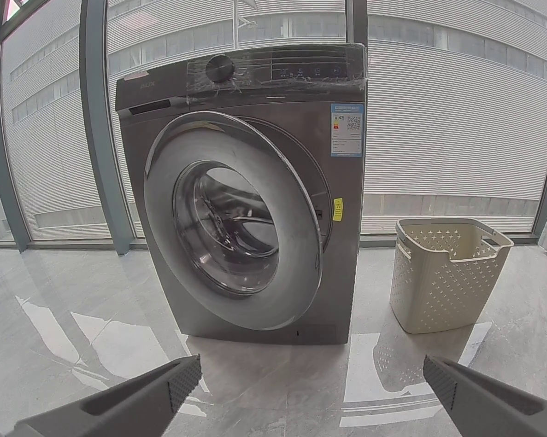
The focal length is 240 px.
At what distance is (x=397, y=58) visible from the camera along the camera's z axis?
3.196 ft

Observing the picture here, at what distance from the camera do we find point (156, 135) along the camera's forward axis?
0.539 m

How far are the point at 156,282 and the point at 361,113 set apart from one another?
118.6 centimetres

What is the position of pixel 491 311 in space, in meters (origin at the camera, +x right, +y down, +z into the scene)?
(0.891, 0.376, 0.693)

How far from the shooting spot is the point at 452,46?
0.883 m

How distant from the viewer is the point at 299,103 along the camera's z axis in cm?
46.3

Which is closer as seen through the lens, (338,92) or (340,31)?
(338,92)

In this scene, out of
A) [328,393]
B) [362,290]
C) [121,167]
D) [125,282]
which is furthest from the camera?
[121,167]

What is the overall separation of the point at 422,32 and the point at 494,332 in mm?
1421

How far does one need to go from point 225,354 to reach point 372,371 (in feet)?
1.569

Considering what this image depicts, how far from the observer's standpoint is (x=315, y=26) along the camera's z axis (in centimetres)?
101.0

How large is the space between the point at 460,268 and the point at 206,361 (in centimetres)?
85.2

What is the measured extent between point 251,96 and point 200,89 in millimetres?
114

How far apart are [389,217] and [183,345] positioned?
124.6 cm

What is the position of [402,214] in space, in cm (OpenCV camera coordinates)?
(76.9, -3.2, 130.2)

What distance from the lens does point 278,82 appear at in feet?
1.474

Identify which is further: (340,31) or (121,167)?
(121,167)

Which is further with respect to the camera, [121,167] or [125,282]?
[121,167]

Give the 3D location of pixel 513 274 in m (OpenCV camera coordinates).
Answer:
(1.277, 0.280, 0.872)

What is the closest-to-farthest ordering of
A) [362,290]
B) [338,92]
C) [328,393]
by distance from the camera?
[338,92] → [328,393] → [362,290]

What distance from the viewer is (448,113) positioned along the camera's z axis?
1033 millimetres

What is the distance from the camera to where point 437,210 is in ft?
4.127

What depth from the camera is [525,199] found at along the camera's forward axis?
109.3 centimetres
